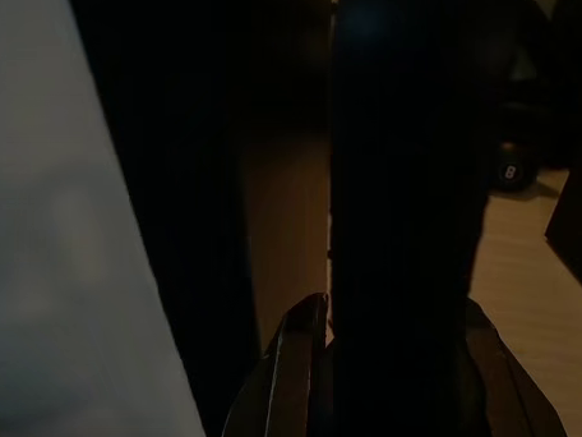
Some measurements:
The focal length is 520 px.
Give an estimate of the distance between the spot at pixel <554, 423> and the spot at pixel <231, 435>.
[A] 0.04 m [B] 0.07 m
[A] 0.04 m
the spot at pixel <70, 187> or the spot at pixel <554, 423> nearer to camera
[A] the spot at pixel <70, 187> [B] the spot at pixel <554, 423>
[B] the spot at pixel <554, 423>
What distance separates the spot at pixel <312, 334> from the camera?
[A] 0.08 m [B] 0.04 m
[A] 0.08 m
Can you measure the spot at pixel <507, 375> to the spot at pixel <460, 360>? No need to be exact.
0.01 m
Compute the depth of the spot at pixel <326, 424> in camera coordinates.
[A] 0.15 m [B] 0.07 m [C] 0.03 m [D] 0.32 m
[B] 0.07 m
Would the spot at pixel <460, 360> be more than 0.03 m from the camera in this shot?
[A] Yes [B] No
[A] Yes
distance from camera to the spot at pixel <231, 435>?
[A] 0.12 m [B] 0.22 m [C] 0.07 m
[C] 0.07 m
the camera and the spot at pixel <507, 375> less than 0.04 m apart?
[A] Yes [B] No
[B] No
